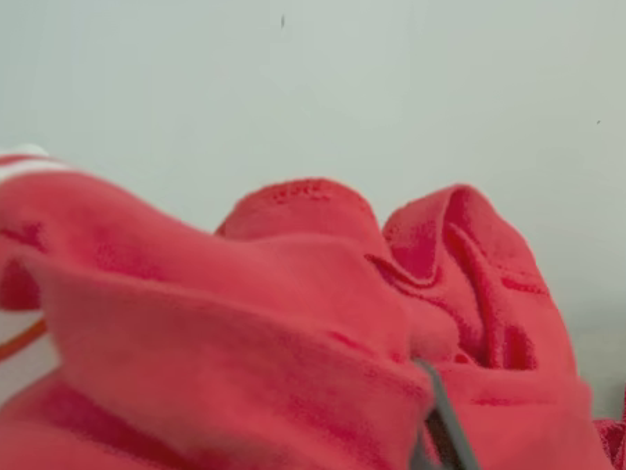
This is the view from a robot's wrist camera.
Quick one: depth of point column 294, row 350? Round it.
8 centimetres
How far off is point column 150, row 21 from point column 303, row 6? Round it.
15 centimetres
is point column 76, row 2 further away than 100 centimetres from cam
No
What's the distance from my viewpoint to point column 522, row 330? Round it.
14 centimetres
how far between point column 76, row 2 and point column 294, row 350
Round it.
53 centimetres
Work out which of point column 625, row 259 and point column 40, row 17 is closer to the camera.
Point column 40, row 17
